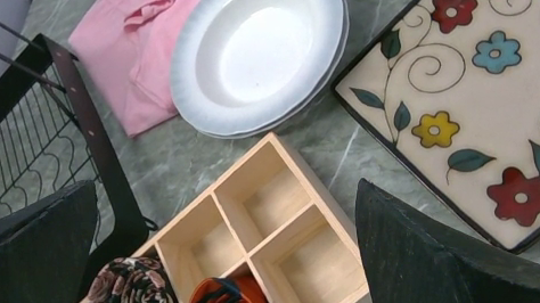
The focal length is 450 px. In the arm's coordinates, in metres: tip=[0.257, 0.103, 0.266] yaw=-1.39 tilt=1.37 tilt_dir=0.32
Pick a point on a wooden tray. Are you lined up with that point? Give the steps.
Wooden tray: at (300, 261)
Spot straight below the gripper: (416, 283)
Gap right in the picture ~ -0.097 m
Gap up in the picture ~ 0.027 m
Picture right, in the arm's axes = (cos(yaw), sin(yaw)) = (cos(-1.39), sin(-1.39)) = (0.180, -0.984)
Picture up, in the arm's axes = (-sin(yaw), cos(yaw)) = (0.984, 0.180)
Move = gap right * picture right + gap up * picture up = -0.097 * (0.180, -0.984) + 0.027 * (0.984, 0.180) = (0.009, 0.100) m
New position = tip + move = (0.257, 0.103) + (0.009, 0.100) = (0.266, 0.203) m
Distance to move = sqrt(0.009**2 + 0.100**2) = 0.100 m
Lined up (within 0.02 m)? 0.100 >= 0.02, so no
